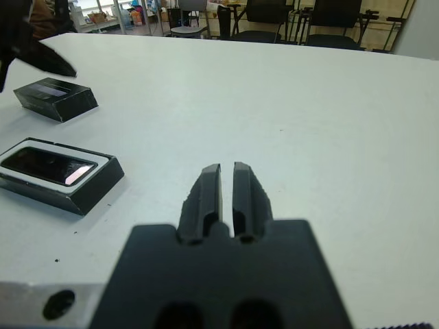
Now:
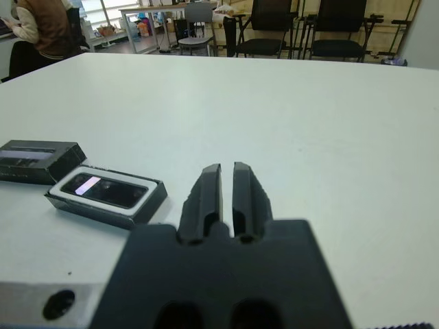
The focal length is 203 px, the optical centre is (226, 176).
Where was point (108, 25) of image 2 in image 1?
[99, 11]
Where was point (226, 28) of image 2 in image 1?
[220, 18]
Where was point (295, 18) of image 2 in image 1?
[291, 11]
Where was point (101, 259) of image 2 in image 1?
[33, 243]
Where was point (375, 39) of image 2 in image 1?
[370, 36]
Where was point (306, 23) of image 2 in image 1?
[302, 16]
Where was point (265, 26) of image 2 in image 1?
[261, 18]
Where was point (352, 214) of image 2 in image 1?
[331, 198]
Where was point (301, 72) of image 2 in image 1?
[290, 57]
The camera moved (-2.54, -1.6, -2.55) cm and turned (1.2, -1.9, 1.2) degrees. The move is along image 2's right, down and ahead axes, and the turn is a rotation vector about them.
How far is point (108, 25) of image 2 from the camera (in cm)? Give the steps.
In image 1: (99, 11)
Lens distortion: small
Without the rotation = (99, 11) rotated by (-1.2, 1.9, -1.2) degrees = (107, 24)
Shift in x = 107 − 108 = -1 px, too small to triangulate
Depth ≈ 342.2 cm
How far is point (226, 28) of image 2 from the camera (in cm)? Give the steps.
In image 1: (220, 18)
Lens distortion: small
Without the rotation = (220, 18) rotated by (-1.2, 1.9, -1.2) degrees = (224, 25)
Shift in y = 25 − 28 = -3 px, too small to triangulate
Depth ≈ 209.2 cm
